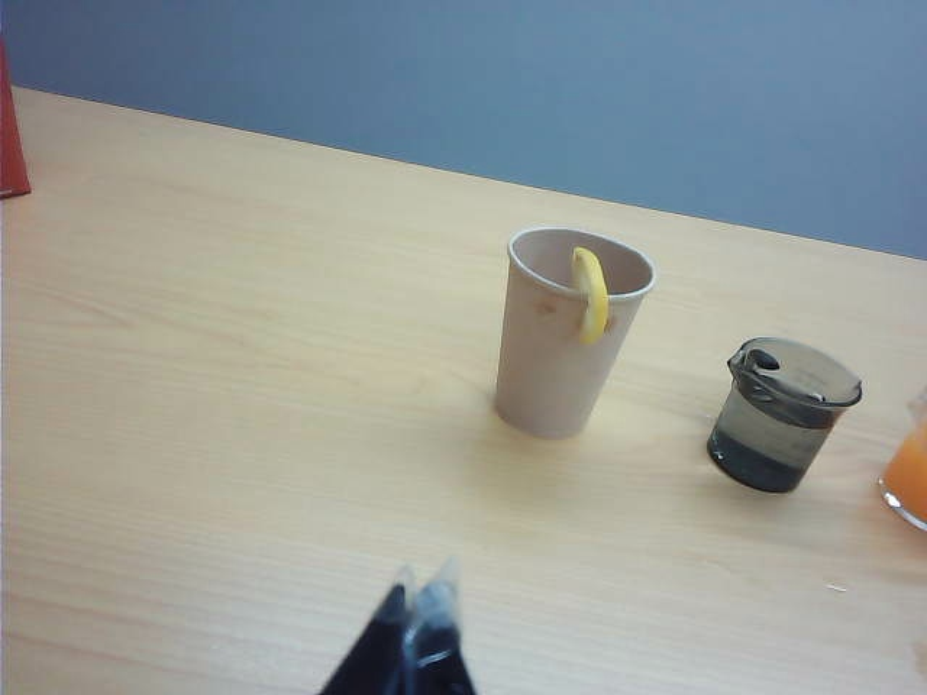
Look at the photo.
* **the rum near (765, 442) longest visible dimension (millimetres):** 83
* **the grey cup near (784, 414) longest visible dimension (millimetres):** 84
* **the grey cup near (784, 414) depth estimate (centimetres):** 32
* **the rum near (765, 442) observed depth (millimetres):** 329
